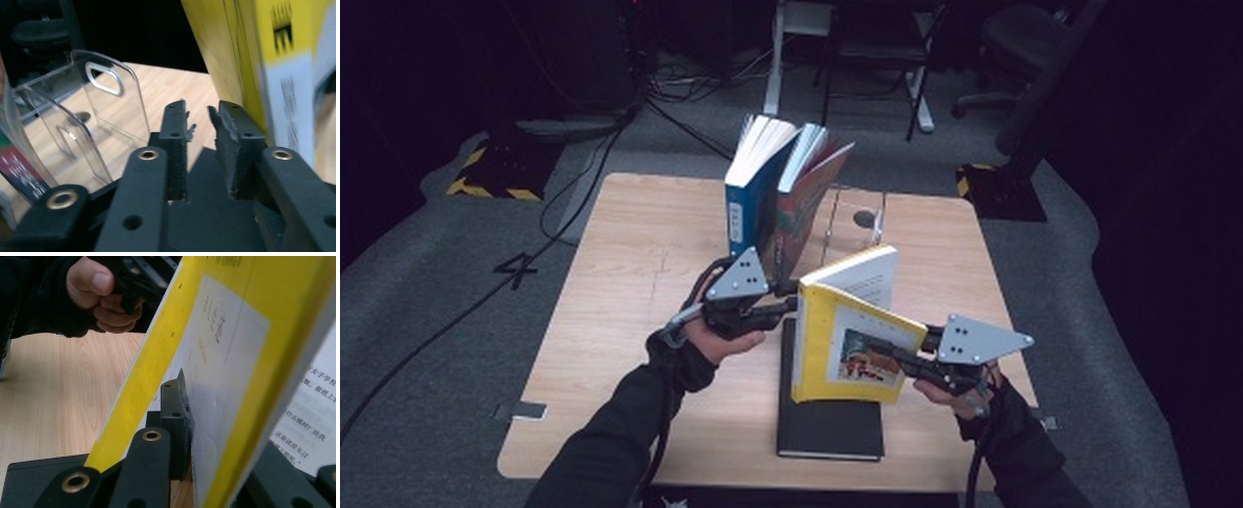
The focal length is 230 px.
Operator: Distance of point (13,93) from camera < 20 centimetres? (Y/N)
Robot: N
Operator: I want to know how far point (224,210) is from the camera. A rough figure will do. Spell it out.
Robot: twenty-three centimetres
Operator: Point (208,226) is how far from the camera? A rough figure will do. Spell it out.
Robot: twenty-two centimetres
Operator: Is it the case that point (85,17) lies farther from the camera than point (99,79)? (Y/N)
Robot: Y
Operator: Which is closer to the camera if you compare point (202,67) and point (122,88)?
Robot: point (122,88)
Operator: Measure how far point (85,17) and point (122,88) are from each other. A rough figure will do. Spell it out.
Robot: one hundred twenty-three centimetres
